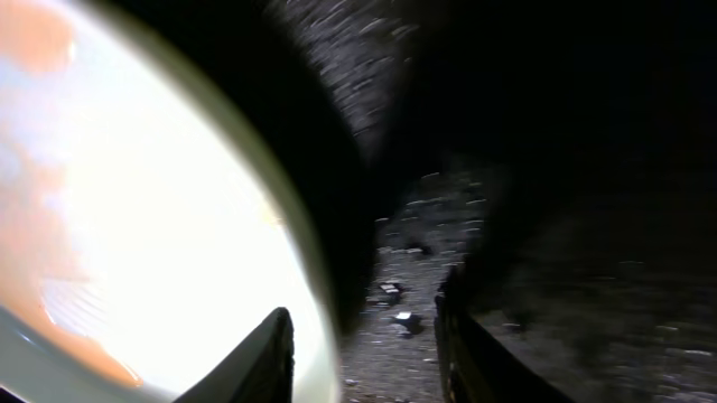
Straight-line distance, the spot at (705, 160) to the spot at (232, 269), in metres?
0.12 meters

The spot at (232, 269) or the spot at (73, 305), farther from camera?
the spot at (73, 305)

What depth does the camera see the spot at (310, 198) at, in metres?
0.09 meters

